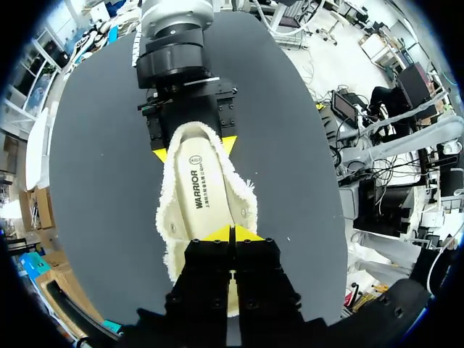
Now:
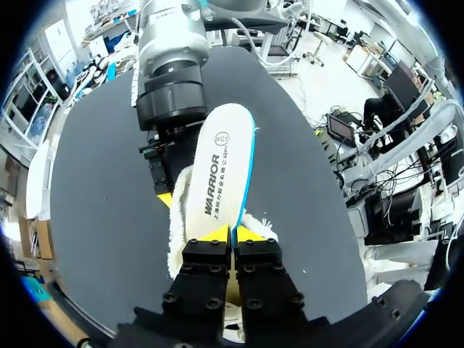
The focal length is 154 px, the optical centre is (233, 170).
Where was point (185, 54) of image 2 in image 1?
[188, 18]
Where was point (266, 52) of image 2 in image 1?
[277, 22]
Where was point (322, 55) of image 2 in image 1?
[336, 34]
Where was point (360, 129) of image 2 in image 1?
[365, 113]
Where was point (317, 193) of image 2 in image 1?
[309, 164]
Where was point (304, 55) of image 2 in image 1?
[317, 30]
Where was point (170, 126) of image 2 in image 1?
[168, 84]
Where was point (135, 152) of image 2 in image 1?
[134, 111]
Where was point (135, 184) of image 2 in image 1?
[132, 142]
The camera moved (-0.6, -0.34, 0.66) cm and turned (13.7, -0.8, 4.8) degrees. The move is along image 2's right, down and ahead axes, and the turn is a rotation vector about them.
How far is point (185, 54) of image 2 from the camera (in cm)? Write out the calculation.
In image 1: (188, 18)
Lens distortion: too large to triangulate
Estimated depth ~ 13.4 cm
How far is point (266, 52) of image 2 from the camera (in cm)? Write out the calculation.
In image 1: (277, 22)
Lens distortion: too large to triangulate
Estimated depth ~ 102.9 cm
